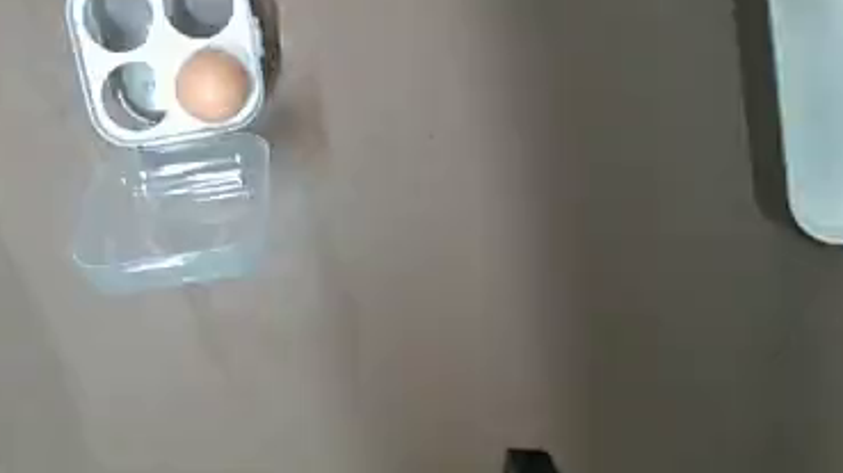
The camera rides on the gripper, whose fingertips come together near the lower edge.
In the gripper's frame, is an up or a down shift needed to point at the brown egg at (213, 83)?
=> Up
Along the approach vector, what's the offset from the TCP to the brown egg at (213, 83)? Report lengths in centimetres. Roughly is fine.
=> Approx. 34 cm
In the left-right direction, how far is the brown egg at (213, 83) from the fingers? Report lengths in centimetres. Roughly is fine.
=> Left by 4 cm
